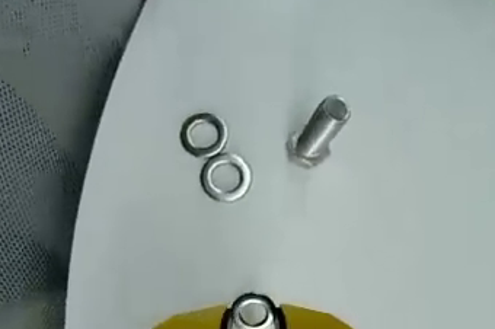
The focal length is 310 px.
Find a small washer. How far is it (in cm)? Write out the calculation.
Position in the image: (203, 118)
Edges: (181, 135), (227, 135)
Size in the image = 227 - 181 = 46 px
Physical size ≈ 3.6 cm
Depth = focal length * physical size / size in the image = 310 * 3.6 / 46 = 24.3 cm
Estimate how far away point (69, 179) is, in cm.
23.0
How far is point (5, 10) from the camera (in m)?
0.146
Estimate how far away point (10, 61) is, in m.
0.162
